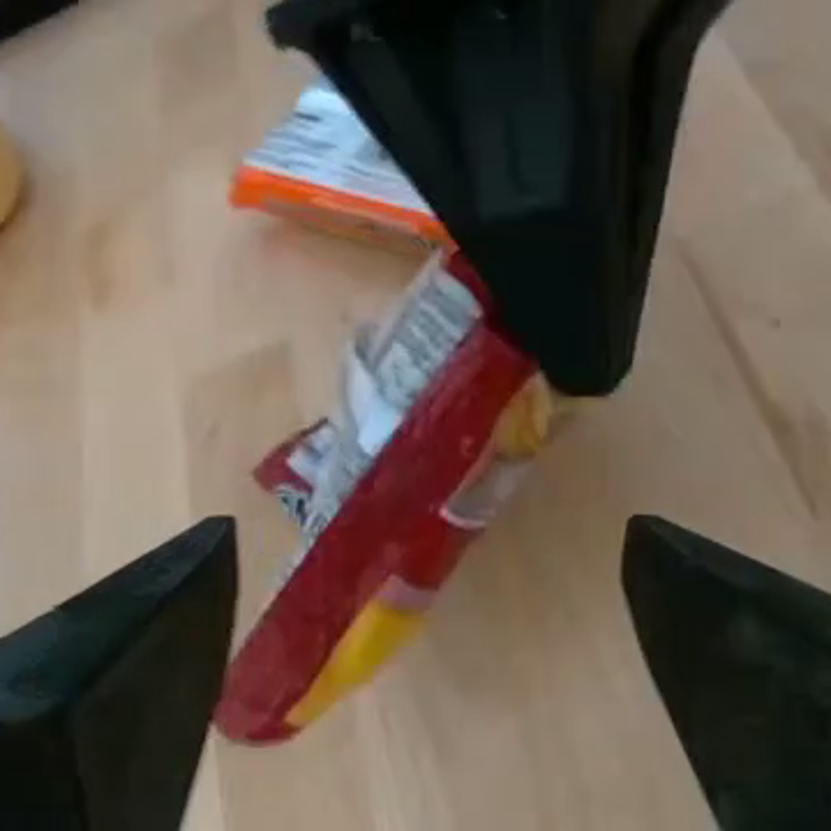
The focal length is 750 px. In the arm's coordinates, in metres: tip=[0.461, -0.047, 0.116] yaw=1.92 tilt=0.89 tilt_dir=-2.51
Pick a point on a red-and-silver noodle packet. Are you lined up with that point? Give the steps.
Red-and-silver noodle packet: at (398, 495)
Going straight down, the gripper lands at: (555, 674)
Gap right in the image ≈ -0.013 m
Gap up in the image ≈ 0.016 m
Image right, in the arm's axes = (cos(yaw), sin(yaw)) = (cos(1.92), sin(1.92)) = (-0.342, 0.940)
Image up, in the arm's axes = (-sin(yaw), cos(yaw)) = (-0.940, -0.342)
Move = gap right × image right + gap up × image up = -0.013 × (-0.342, 0.940) + 0.016 × (-0.940, -0.342) = (-0.011, -0.018) m
New position = tip + move = (0.461, -0.047) + (-0.011, -0.018) = (0.450, -0.065) m
Distance to move = √((-0.011)² + (-0.018)²) = 0.021 m
Lined up (within 0.02 m)? 0.021 ≥ 0.02, so no
